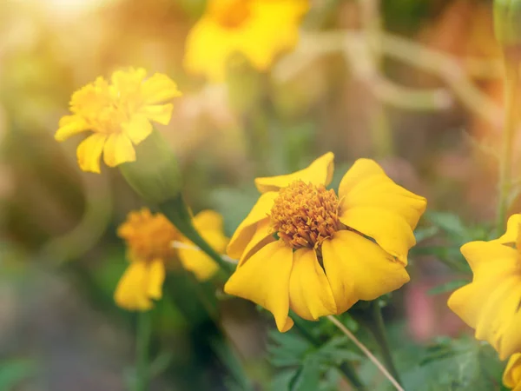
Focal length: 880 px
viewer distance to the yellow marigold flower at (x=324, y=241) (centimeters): 18
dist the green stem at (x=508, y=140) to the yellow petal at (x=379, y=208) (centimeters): 5
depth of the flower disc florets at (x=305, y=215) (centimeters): 18
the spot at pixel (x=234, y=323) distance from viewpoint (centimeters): 28
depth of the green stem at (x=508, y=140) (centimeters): 21
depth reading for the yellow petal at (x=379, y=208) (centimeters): 18
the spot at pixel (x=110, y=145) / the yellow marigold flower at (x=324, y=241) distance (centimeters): 5
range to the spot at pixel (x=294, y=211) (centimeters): 18
